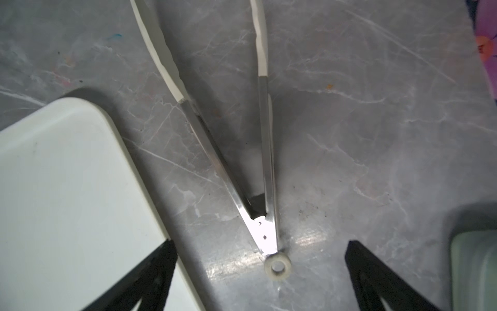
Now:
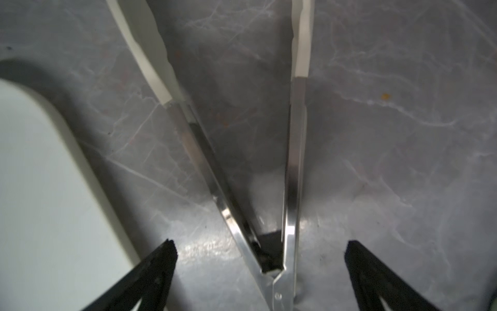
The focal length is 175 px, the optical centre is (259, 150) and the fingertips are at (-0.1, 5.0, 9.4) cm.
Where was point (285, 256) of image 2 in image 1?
[268, 204]
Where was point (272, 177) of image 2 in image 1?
[255, 150]
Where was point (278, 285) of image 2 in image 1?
[264, 228]
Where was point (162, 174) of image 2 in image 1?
[177, 156]
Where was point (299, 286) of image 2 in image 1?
[283, 239]
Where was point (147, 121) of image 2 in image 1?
[167, 119]
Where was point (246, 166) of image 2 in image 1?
[236, 144]
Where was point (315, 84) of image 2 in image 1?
[278, 82]
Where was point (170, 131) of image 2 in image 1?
[182, 124]
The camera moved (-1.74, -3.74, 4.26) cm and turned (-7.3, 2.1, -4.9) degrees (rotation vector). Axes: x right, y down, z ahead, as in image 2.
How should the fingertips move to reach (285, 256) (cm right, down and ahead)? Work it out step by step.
In image 1: (268, 204)
Lens distortion: small
Corrected for the turn = (268, 204) rotated by (7.3, -2.1, 4.9) degrees = (258, 181)
Disparity in y = 181 − 256 = -75 px
Pixels from centre = 181 − 150 = 31 px
Depth = (focal length × move down − pixels from centre × move ahead) ÷ disparity = (175 × (-3.74) − 31 × 4.26) ÷ (-75) = (-654.5 − 132.06) ÷ (-75) = -786.56 ÷ (-75) = 10.5 cm
Right of the camera ≈ 1.6 cm
Down from the camera ≈ 6.0 cm
Offset = (right, down, depth) − fingertips = (1.6, 6.0, 10.5) − (-0.1, 5.0, 9.4) = (1.7, 1.0, 1.1) cm
Between the fingers? maybe
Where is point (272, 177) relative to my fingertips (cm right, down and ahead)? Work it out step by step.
In image 1: (255, 150)
Lens distortion: small
Corrected for the turn = (255, 150) rotated by (7.3, -2.1, 4.9) degrees = (249, 127)
Disparity in y = 127 − 177 = -50 px
Pixels from centre = 127 − 150 = -23 px
Depth = (focal length × move down − pixels from centre × move ahead) ÷ disparity = (175 × (-3.74) − (-23) × 4.26) ÷ (-50) = (-654.5 − (-97.98)) ÷ (-50) = -556.52 ÷ (-50) = 11.1 cm
Right of the camera = (x − centre x) × depth ÷ focal length = (272 − 259) × 11.1 ÷ 175 = 0.8 cm
Down from the camera = (y − centre y) × depth ÷ focal length = (177 − 150) × 11.1 ÷ 175 = 1.7 cm
Offset = (right, down, depth) − fingertips = (0.8, 1.7, 11.1) − (-0.1, 5.0, 9.4) = (0.9, -3.3, 1.7) cm
Between the fingers? no
